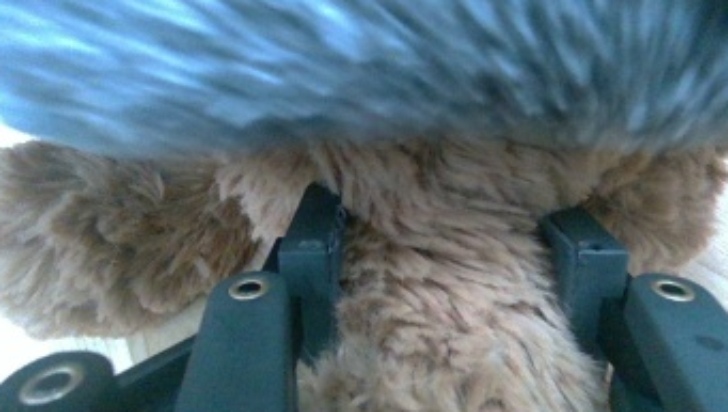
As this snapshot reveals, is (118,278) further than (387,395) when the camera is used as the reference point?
Yes

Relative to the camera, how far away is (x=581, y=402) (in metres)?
0.071

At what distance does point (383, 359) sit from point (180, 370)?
0.030 meters

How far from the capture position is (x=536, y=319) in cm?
7.5

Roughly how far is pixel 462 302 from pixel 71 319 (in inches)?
3.22

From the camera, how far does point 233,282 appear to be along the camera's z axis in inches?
2.81

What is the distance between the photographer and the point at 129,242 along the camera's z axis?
105 millimetres

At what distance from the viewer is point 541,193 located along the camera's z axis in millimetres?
80

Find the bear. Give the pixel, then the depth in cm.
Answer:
(442, 338), 7.5 cm

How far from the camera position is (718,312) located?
0.061 metres

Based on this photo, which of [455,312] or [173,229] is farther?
[173,229]

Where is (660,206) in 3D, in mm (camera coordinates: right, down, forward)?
(56, 0, 83)

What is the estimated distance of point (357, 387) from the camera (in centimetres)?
7.6

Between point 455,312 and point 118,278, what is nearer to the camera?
point 455,312

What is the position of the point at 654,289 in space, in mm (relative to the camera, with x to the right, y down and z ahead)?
(43, 12, 66)

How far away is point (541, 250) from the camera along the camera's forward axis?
0.079 meters

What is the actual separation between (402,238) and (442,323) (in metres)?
0.016
